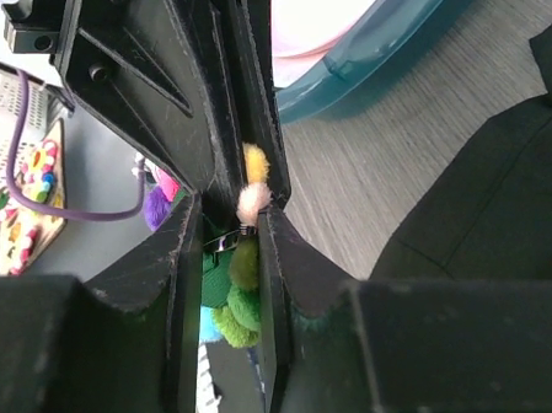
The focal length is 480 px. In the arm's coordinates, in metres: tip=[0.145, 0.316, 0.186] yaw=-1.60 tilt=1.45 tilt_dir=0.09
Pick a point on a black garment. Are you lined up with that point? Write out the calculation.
Black garment: pixel (532, 200)
Spot straight below the gripper: (232, 209)
Error right in the image ≈ 0.049 m
Error up in the image ≈ 0.038 m
Image right, in the arm's axes = (cos(yaw), sin(yaw)) = (cos(-1.60), sin(-1.60)) = (-0.029, -1.000)
Image up, in the arm's axes = (-sin(yaw), cos(yaw)) = (1.000, -0.029)
Move = error right * image right + error up * image up = 0.049 * (-0.029, -1.000) + 0.038 * (1.000, -0.029) = (0.037, -0.050) m
Goal = tip + move = (0.145, 0.316) + (0.037, -0.050) = (0.182, 0.266) m
Distance to move = sqrt(0.037^2 + (-0.050)^2) = 0.062 m
Lined up (within 0.02 m)? 0.062 >= 0.02, so no
